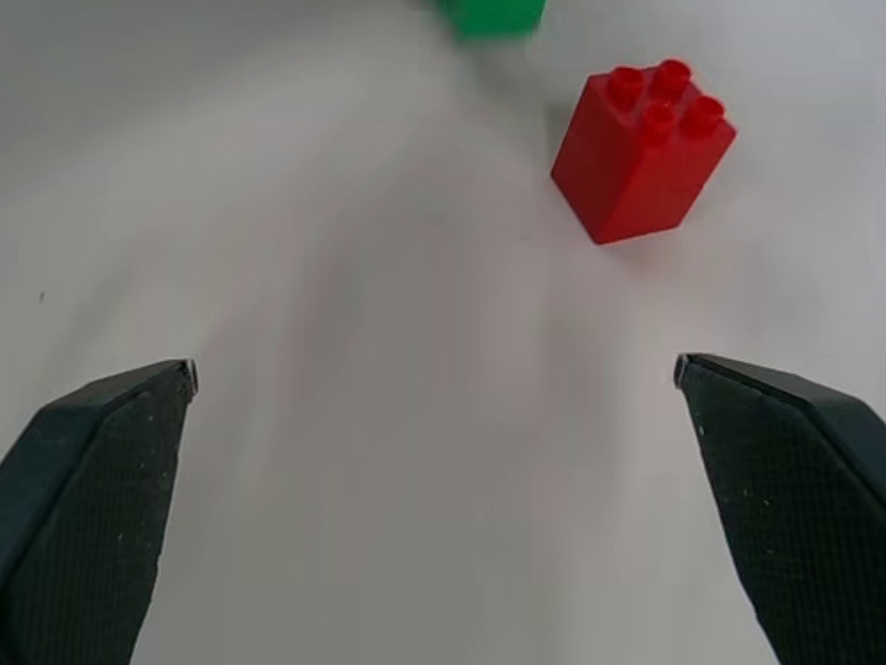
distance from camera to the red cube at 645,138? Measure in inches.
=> roughly 7 inches
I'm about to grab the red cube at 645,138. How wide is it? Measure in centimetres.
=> roughly 4 centimetres
